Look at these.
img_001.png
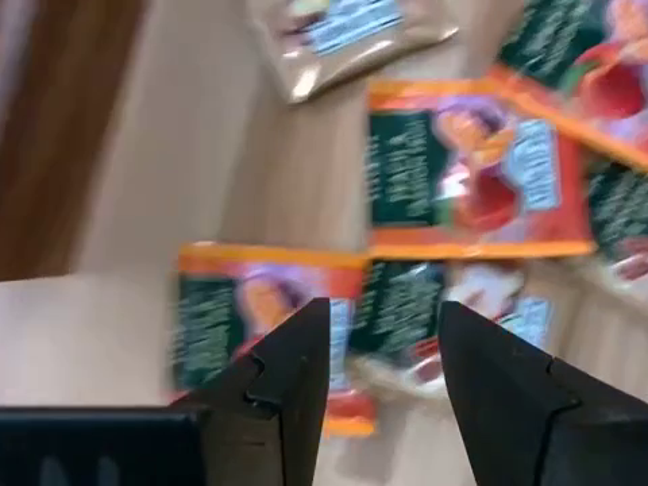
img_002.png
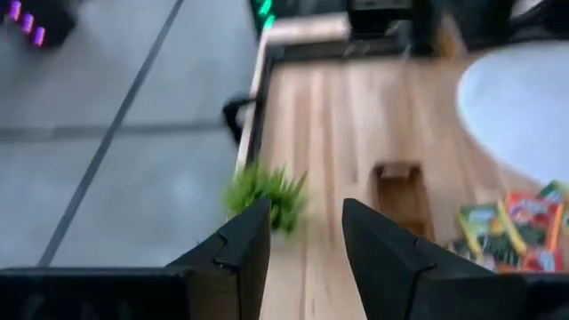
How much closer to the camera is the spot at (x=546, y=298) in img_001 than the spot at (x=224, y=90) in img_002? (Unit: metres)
1.981 m
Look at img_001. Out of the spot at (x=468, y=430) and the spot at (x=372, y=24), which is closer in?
the spot at (x=468, y=430)
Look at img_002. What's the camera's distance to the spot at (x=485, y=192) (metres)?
0.454 m
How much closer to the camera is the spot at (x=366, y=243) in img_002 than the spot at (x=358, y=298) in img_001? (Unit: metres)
0.076 m
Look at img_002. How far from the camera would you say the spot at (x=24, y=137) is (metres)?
2.158 m
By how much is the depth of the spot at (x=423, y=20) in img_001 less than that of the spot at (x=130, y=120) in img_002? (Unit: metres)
1.932 m
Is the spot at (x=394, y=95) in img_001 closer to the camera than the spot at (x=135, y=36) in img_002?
yes
